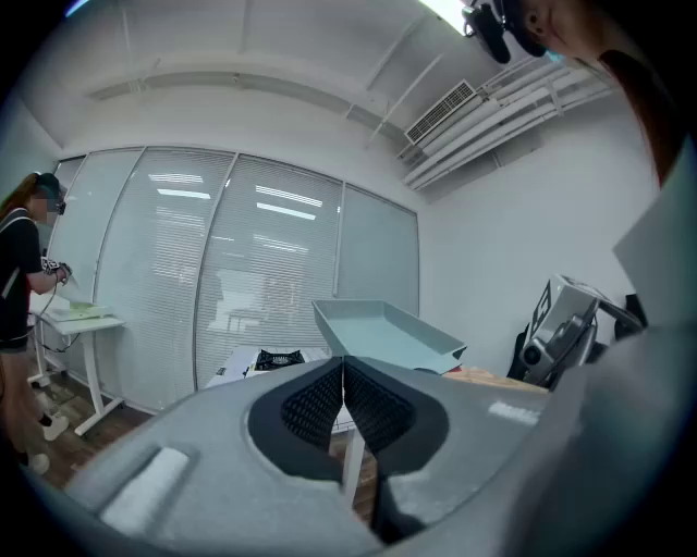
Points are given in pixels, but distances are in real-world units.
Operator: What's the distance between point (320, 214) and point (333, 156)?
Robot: ~0.81 meters
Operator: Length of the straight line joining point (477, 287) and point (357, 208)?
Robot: Roughly 1.45 meters.
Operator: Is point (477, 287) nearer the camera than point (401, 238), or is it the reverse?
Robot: Point (477, 287), I think.
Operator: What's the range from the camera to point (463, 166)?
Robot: Around 1.65 meters.
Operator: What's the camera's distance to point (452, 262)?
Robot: About 1.66 meters from the camera.
